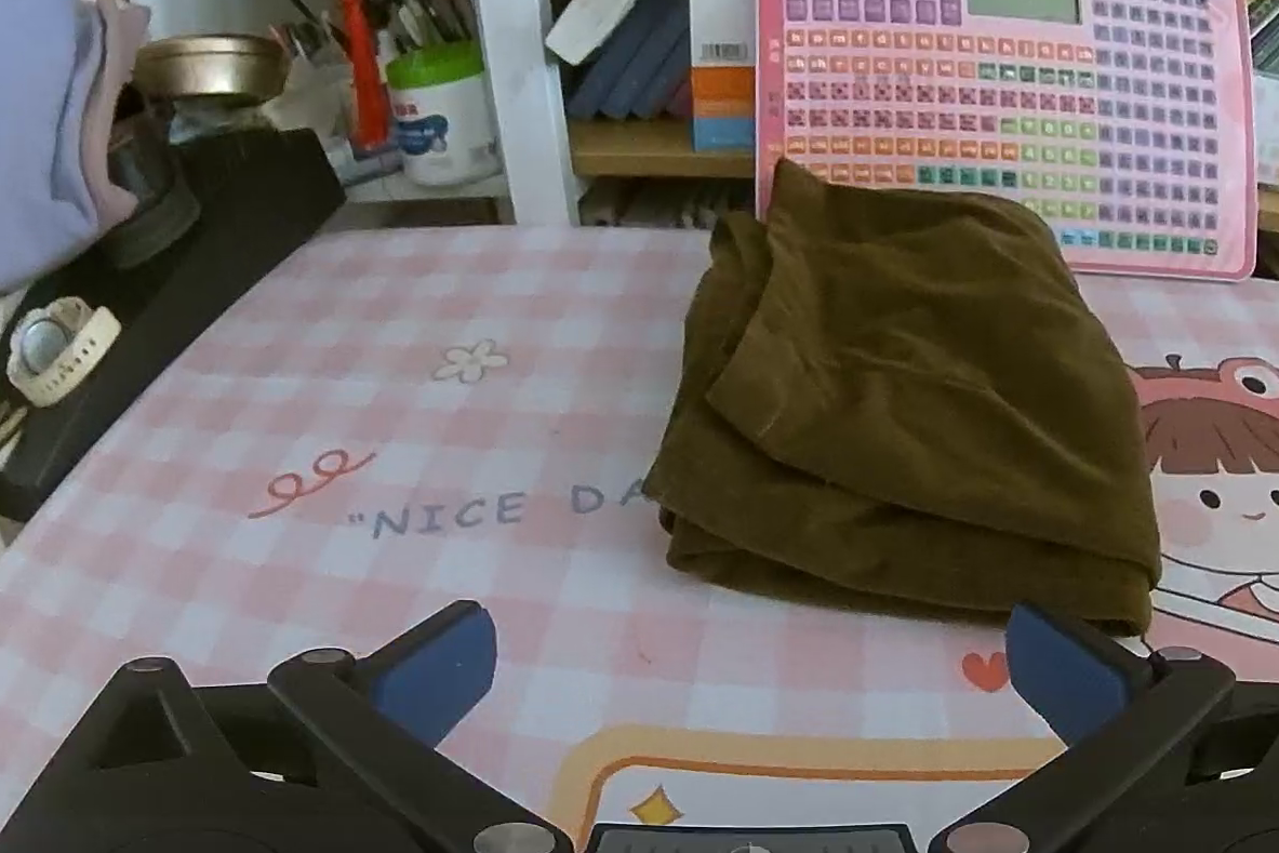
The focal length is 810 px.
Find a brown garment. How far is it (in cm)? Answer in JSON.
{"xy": [904, 413], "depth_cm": 26.9}
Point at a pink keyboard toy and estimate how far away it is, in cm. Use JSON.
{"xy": [1012, 89], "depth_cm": 42.1}
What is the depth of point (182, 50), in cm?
46.4
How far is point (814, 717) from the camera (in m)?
0.231
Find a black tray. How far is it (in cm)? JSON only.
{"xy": [190, 272], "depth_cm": 41.4}
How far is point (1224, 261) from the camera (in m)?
0.432
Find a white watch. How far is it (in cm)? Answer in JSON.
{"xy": [61, 348], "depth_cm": 35.0}
